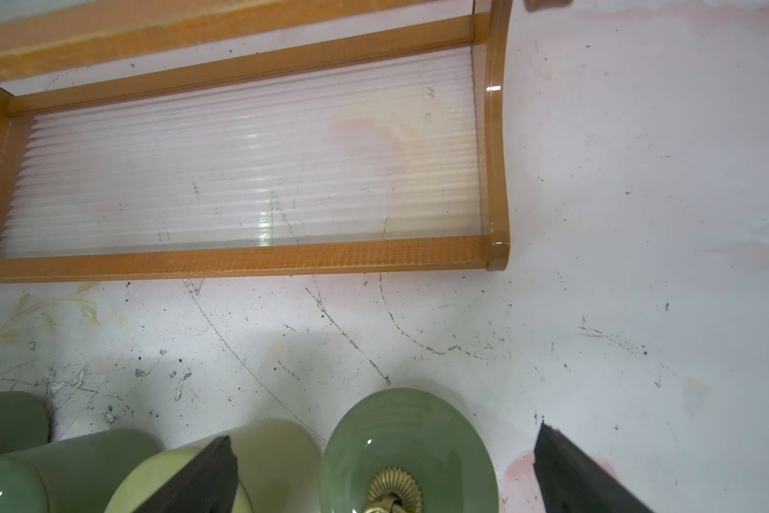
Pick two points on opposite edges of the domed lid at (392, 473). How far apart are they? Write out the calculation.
Physical size ~ 8.1 cm
Edges: (321, 473), (494, 473)
Size in pixels = 494 - 321 = 173 px
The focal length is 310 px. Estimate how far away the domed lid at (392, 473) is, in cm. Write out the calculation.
Distance from the camera = focal length * physical size / size in pixels = 310 * 8.1 / 173 = 14.5 cm
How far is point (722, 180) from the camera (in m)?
0.205
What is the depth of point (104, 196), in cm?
30.1
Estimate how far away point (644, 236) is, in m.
0.206
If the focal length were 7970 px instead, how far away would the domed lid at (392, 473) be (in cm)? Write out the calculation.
Distance from the camera = focal length * physical size / size in pixels = 7970 * 8.1 / 173 = 373.2 cm
